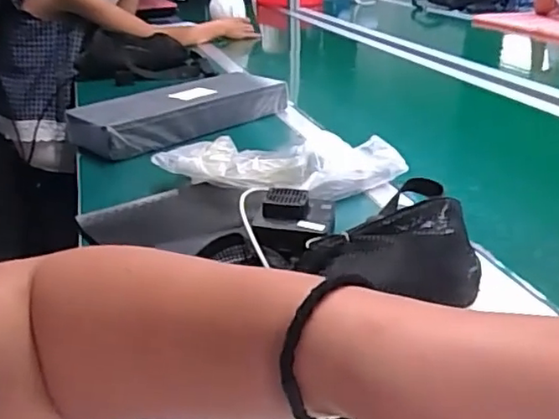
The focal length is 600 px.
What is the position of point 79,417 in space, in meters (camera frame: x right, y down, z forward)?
(-0.096, 0.100, 0.288)

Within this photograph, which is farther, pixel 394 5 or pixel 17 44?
pixel 394 5

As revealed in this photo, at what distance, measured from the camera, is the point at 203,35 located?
5.730ft

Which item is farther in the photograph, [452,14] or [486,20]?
[452,14]

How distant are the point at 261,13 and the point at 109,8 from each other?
1.14 m

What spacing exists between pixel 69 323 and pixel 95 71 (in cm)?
126.2

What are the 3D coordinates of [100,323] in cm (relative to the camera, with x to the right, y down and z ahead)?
(-7.2, 4.6, 24.2)

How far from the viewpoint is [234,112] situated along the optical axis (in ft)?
3.33

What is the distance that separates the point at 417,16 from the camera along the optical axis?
8.076 feet

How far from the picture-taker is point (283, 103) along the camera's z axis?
110.0 centimetres

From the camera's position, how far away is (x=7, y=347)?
0.872 ft

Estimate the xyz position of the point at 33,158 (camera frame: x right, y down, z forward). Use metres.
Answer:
(-0.691, -0.142, 1.681)

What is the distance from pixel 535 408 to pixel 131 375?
16.2 centimetres

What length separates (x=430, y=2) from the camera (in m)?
2.40

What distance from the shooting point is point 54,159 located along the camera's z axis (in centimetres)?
169.1

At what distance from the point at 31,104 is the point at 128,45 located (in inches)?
15.58

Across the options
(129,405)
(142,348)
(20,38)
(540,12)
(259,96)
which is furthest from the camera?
(540,12)

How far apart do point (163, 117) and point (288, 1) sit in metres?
1.74

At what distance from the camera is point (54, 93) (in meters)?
1.61

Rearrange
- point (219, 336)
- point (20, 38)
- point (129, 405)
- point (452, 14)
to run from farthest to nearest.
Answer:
point (452, 14) > point (20, 38) > point (129, 405) > point (219, 336)

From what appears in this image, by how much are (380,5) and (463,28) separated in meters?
0.43

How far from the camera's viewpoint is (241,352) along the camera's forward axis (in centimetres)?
20.4
